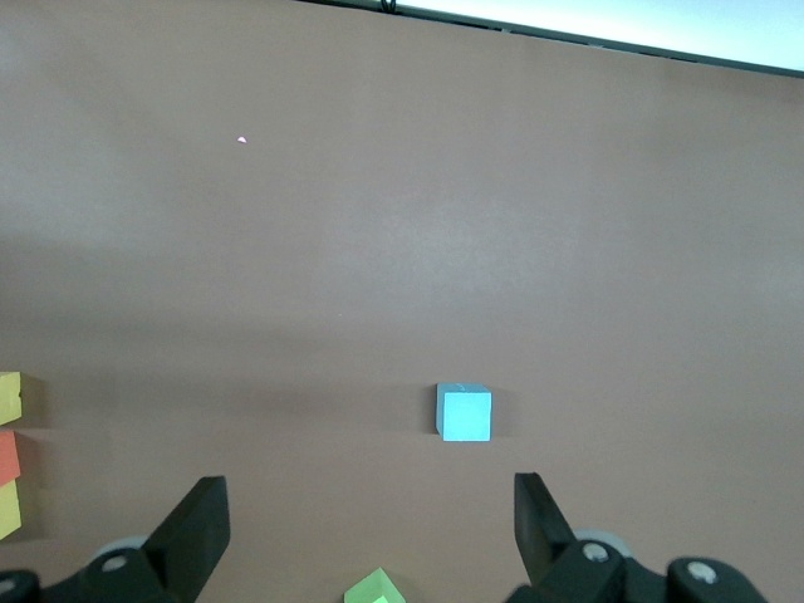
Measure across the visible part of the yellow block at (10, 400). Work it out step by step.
Actual size ≈ 5.8 cm
Endpoints: (10, 373), (10, 421)
Size in the image = 421 - 373 = 48 px
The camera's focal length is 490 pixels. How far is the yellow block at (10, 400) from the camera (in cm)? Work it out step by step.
Depth = focal length · actual size / size in the image = 490 · 5.8 / 48 = 59.2 cm
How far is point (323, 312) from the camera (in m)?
0.634
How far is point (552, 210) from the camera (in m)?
0.651
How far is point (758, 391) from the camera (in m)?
0.685
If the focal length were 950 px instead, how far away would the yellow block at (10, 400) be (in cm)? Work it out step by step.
Depth = focal length · actual size / size in the image = 950 · 5.8 / 48 = 114.8 cm
